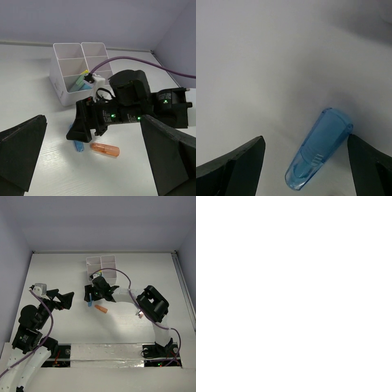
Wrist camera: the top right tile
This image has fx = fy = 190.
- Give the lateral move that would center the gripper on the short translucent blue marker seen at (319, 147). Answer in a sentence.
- Relative to the jaws, the side-to-side position of the short translucent blue marker seen at (319, 147) is 1.0 cm to the right.
